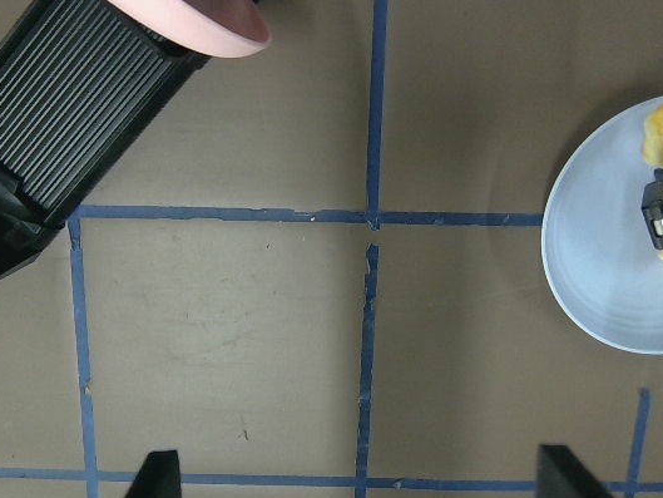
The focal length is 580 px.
Q: Work out how far the plate at (x=598, y=264) is from the camera's viewpoint. In centimetres, please.
A: Around 47.3 centimeters.
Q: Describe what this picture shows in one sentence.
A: A tan surface marked with a grid of blue tape has a pale round plate holding something yellow and a dark object at the right, and a black ridged object with a pink item at the upper left.
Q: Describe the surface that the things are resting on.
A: They are on a flat tan surface marked into rectangles with strips of blue tape.
Q: When you look at this picture and think about how far things are from the camera, which would you say is nearer, the surface at (x=5, y=168) or the surface at (x=443, y=492)?
A: The surface at (x=5, y=168) is closer.
Q: How far from the camera would you say the surface at (x=34, y=290) is? In centimetres, please.
A: The surface at (x=34, y=290) sits about 46.9 centimeters away.
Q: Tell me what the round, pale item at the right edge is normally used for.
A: It is a plate, normally used for holding or serving food.
